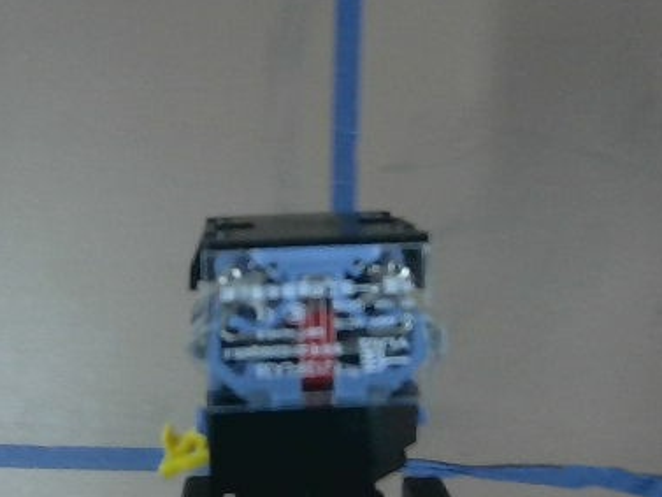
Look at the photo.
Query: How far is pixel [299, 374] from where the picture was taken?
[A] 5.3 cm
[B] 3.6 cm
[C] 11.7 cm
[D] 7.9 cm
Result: C
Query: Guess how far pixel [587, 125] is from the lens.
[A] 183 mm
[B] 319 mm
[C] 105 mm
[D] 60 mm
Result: B
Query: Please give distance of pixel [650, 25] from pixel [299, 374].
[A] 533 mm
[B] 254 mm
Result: B
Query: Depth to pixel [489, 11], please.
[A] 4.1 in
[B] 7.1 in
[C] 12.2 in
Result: C
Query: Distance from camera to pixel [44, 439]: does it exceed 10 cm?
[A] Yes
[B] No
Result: A
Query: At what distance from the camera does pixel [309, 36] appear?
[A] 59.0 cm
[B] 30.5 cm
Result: B
